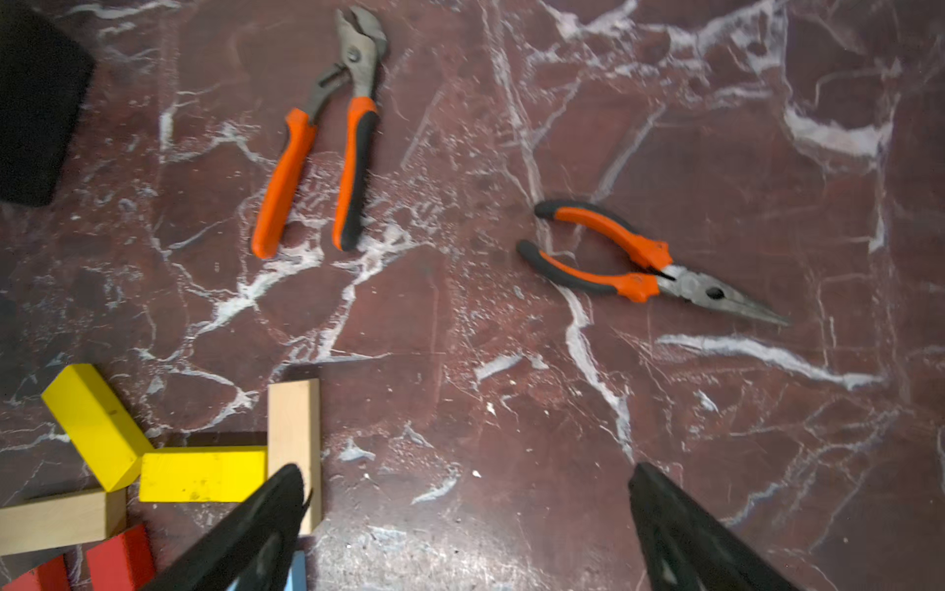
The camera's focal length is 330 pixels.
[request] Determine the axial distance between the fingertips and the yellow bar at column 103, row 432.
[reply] About 105 mm.
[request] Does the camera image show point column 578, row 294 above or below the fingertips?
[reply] Above.
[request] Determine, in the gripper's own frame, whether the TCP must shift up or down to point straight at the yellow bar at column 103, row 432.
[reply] Down.
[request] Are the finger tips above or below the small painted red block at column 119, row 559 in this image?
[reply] Above.
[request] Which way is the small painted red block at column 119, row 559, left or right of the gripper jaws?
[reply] Left.
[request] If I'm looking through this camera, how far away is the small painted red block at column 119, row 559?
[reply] About 223 mm.
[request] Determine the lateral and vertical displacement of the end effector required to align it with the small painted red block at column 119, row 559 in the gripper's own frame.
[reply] Left by 234 mm, down by 164 mm.
